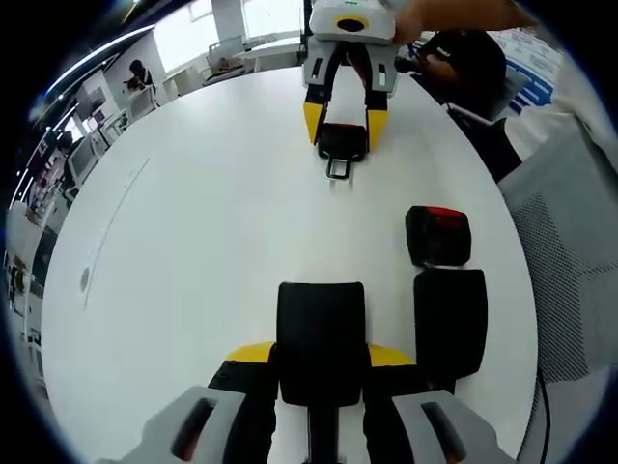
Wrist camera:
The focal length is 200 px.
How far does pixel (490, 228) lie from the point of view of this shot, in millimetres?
159 millimetres
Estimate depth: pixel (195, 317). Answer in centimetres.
13.3 centimetres
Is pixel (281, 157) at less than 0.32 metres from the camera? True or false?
true
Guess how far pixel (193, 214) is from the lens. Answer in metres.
0.180 metres
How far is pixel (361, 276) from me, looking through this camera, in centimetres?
14.5 centimetres
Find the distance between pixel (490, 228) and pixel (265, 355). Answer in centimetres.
23.0 centimetres
